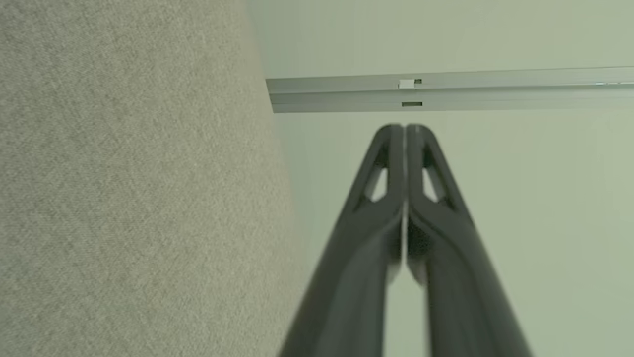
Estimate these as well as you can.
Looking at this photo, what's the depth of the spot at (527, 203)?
83.6cm
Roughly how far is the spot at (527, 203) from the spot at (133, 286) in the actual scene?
74.8cm
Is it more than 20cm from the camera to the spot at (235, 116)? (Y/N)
Y
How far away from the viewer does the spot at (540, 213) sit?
84.6cm
